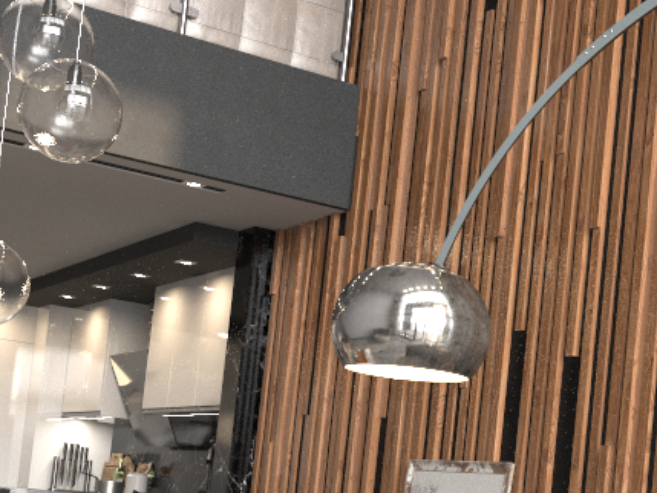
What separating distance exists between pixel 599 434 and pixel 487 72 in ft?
5.80

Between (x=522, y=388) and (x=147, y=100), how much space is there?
2201mm

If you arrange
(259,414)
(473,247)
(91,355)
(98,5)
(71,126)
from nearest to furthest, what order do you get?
(71,126), (473,247), (98,5), (259,414), (91,355)

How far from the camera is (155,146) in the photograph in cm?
606

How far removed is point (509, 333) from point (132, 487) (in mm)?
4940

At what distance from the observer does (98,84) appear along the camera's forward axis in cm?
320

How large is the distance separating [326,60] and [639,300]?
2620 millimetres

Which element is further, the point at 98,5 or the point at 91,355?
the point at 91,355

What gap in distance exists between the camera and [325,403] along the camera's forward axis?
249 inches

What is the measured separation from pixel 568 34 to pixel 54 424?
6.23 meters

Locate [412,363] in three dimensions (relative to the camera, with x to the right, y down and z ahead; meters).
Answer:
(0.16, 0.22, 2.53)

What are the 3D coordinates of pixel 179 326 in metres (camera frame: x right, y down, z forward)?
(-0.92, 0.50, 8.37)

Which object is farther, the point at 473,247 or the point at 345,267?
the point at 345,267

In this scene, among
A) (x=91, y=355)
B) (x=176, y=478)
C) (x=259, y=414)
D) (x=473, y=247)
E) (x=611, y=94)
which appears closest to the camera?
(x=611, y=94)

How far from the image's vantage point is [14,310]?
3655mm

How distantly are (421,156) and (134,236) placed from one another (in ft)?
7.91

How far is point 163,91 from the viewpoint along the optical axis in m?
6.11

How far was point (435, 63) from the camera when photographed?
5.99 metres

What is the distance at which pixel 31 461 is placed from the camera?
10.1 meters

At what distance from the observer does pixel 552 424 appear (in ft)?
15.6

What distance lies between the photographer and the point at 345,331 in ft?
8.49

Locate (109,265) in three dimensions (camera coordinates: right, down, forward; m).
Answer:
(-1.33, 0.13, 8.32)
